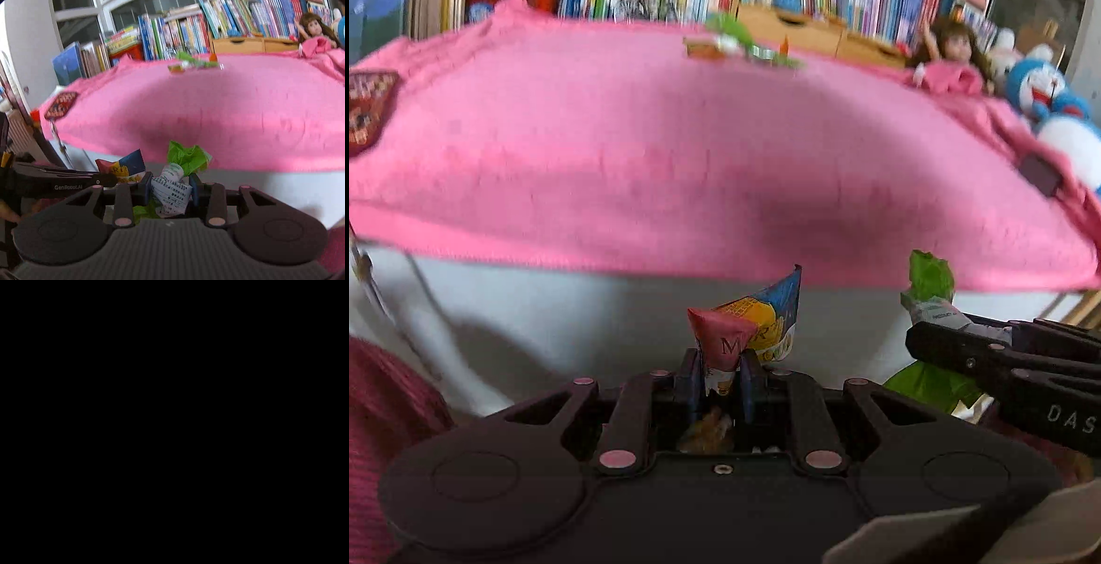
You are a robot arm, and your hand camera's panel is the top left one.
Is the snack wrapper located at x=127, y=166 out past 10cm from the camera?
Yes.
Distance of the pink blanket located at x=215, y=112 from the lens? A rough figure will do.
It's roughly 21cm from the lens.
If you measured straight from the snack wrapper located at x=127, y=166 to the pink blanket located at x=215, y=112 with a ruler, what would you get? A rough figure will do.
14cm or so.
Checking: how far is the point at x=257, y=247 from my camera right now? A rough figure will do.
Roughly 4cm.
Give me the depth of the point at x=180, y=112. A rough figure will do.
That's 23cm.
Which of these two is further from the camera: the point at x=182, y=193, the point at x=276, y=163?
The point at x=276, y=163 is more distant.
